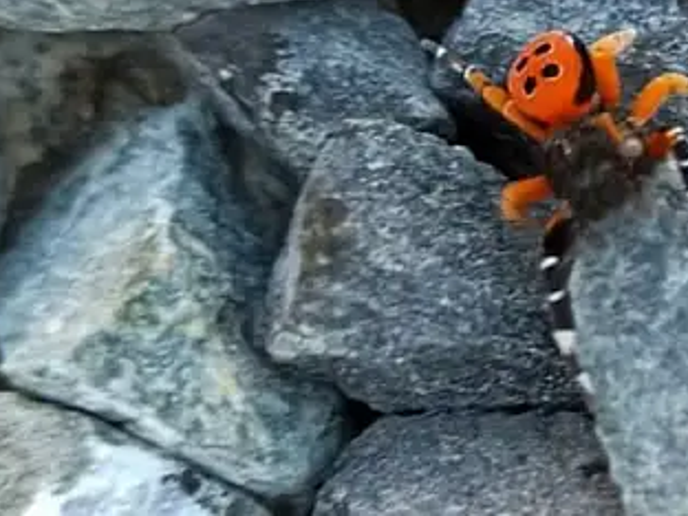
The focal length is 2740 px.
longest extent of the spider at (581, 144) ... 1.0 inches
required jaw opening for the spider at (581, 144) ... 0.6 inches
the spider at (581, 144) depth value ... 8.0 inches
